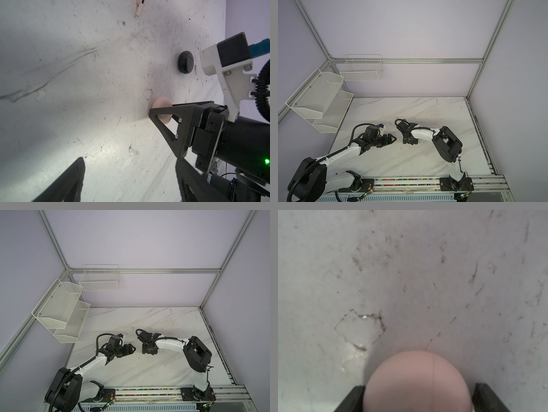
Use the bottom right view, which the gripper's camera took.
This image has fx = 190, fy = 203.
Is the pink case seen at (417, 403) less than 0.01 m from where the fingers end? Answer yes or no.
no
